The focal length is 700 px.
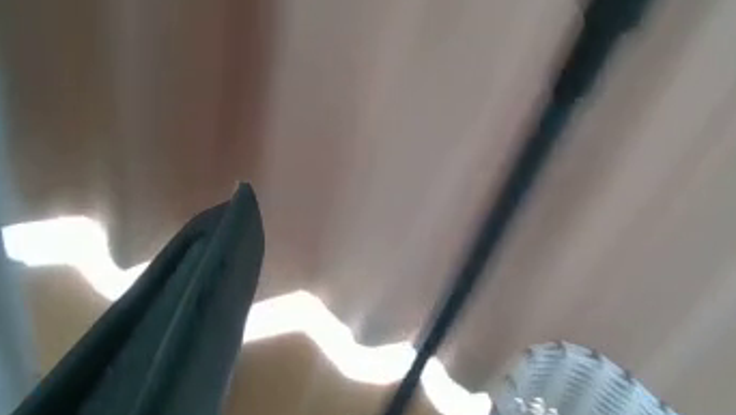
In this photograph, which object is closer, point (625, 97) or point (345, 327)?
point (625, 97)

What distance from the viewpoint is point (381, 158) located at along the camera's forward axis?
2.445 ft

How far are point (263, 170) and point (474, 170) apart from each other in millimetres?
241

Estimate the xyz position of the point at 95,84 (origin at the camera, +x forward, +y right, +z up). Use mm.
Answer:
(778, -280, 127)

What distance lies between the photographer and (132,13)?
702mm

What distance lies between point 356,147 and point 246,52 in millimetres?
142

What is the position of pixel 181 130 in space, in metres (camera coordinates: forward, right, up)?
(0.790, -0.196, 0.082)

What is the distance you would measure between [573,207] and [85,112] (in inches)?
21.37

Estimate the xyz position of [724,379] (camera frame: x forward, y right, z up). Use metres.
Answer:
(0.874, 0.485, -0.234)

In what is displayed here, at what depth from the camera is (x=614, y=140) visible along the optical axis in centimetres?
66.5

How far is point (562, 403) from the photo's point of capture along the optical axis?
0.575m

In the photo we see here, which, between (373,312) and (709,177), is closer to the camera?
(709,177)

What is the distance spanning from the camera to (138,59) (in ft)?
2.424

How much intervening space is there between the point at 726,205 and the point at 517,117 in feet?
0.806

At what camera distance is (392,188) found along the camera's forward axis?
76.8 cm

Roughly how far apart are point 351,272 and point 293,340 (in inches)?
5.79

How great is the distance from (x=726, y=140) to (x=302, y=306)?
57.2 cm

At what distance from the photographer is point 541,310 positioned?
850mm

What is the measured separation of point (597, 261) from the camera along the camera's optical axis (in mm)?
776

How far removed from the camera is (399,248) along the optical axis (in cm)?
82.2
